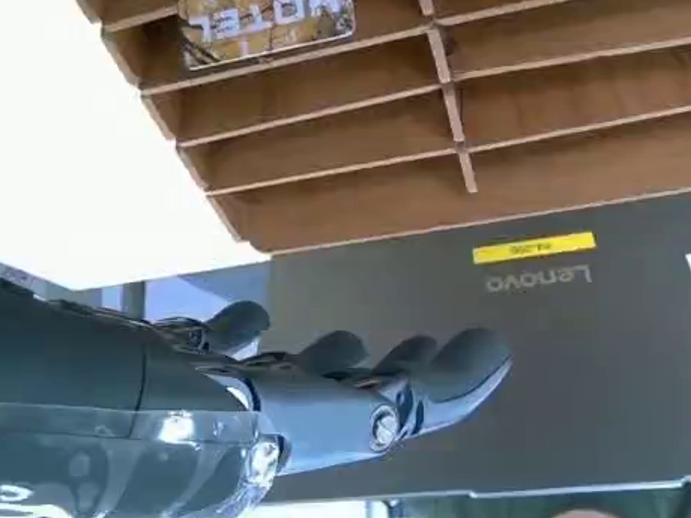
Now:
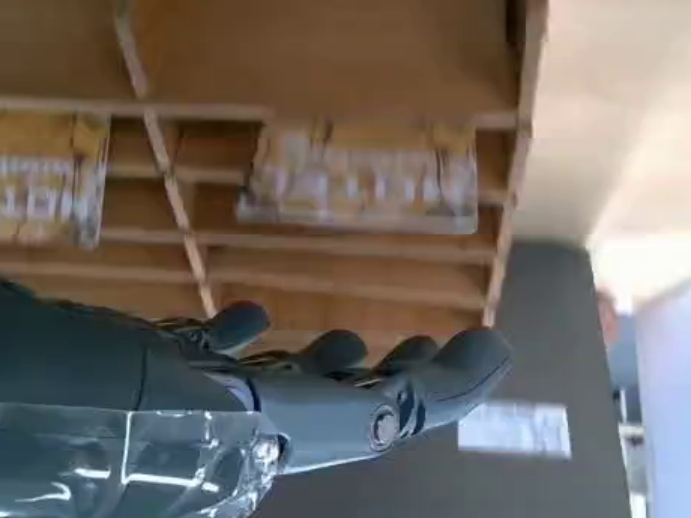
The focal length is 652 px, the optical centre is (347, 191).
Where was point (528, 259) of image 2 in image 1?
out of view
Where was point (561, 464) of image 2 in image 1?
out of view
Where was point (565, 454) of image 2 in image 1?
out of view
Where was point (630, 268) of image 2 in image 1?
out of view
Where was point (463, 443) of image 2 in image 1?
out of view
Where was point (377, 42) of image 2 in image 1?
out of view
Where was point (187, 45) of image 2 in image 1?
out of view
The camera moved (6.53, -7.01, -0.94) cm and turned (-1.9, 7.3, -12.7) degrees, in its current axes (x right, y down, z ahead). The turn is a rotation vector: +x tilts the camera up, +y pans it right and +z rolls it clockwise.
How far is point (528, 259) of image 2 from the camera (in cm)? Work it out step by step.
Same point in image 1: out of view, so can't triangulate
Depth by eye ≈ 47.4 cm
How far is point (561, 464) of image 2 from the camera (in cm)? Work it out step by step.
Same point in image 1: out of view, so can't triangulate
Depth by eye ≈ 37.7 cm
